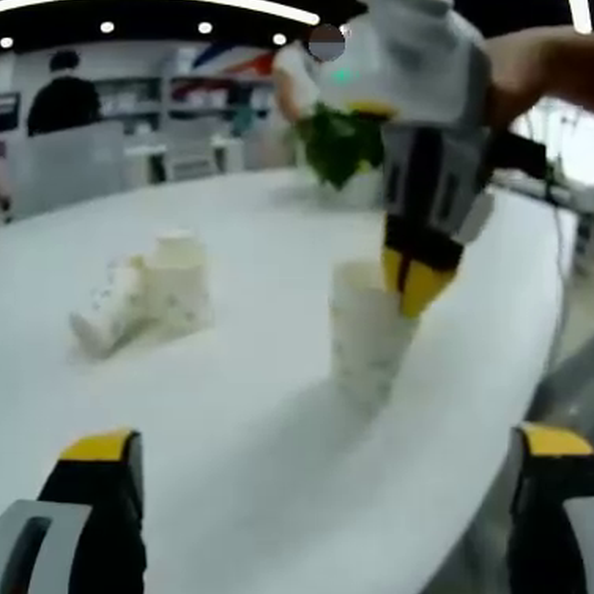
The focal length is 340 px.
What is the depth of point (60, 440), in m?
0.20
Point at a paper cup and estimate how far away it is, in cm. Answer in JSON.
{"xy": [369, 330], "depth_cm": 22.9}
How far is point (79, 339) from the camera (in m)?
0.29
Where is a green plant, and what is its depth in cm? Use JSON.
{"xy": [341, 141], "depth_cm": 71.8}
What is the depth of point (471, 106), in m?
0.13
